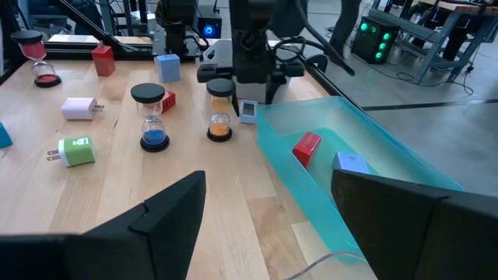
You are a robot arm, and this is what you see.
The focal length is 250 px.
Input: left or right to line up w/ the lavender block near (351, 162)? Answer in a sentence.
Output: Compared with the jaws, the lavender block near (351, 162) is off to the right.
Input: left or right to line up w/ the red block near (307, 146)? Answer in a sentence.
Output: Compared with the jaws, the red block near (307, 146) is off to the right.
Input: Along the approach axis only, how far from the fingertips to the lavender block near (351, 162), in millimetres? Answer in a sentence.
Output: The approach-axis offset between the TCP and the lavender block near (351, 162) is 257 millimetres.
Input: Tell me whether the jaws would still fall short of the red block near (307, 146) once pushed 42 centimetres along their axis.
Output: no
